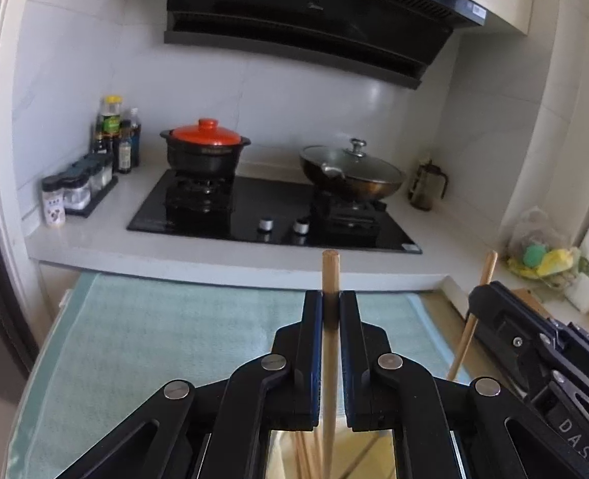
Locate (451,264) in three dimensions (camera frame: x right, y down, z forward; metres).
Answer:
(0.423, 0.072, 0.782)

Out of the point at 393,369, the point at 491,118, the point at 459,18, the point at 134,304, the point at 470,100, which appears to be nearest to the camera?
the point at 393,369

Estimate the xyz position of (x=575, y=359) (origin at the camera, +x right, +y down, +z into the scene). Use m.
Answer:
(0.148, 0.069, 0.110)

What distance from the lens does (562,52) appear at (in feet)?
1.784

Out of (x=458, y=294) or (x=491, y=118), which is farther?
(x=491, y=118)

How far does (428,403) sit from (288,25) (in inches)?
38.71

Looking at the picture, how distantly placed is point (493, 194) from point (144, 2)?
52.65 inches

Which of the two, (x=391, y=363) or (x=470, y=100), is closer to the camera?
(x=391, y=363)

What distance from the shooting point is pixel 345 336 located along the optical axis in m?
0.093

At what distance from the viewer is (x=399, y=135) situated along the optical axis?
44.75 inches

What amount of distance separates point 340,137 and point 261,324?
0.791 meters

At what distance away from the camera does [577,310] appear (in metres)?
0.638

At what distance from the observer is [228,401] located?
0.068m

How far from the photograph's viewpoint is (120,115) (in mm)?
858

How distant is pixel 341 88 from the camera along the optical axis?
1023 millimetres

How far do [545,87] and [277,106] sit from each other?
0.879 metres

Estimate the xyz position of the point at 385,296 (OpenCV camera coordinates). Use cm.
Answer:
(21.1, 13.6, 71.2)

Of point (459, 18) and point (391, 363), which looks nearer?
point (391, 363)

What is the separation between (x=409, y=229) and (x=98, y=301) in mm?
872

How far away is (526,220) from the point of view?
0.774m

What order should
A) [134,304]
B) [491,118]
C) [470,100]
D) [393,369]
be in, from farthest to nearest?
[470,100] > [491,118] > [134,304] > [393,369]

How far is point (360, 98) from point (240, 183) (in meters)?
0.529

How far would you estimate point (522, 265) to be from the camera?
759 millimetres
